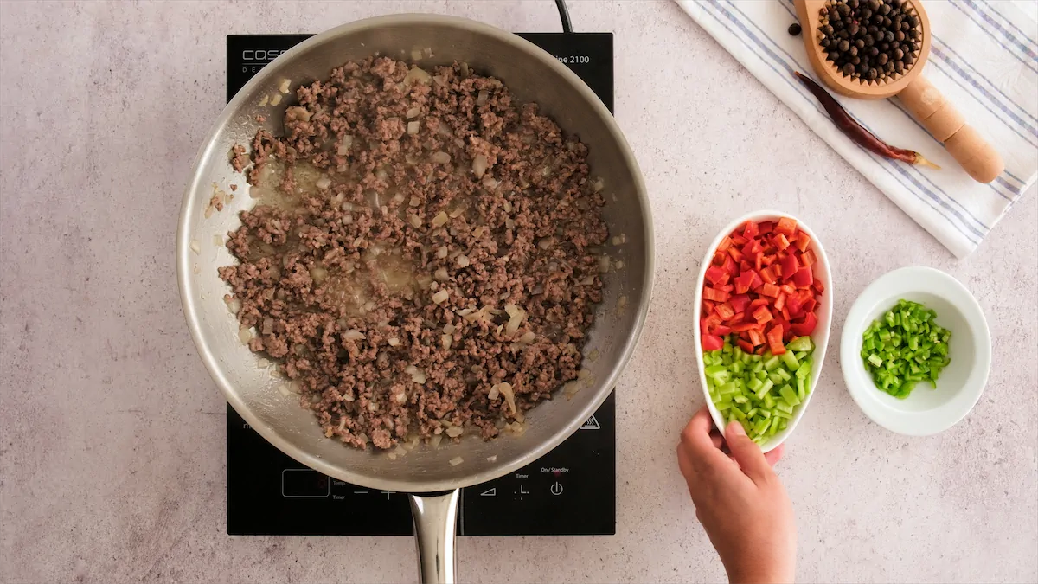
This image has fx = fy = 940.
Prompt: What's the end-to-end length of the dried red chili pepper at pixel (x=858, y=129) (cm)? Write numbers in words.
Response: Ten centimetres.

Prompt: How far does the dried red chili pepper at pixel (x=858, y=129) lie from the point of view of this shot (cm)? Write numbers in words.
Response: Fifty-seven centimetres.

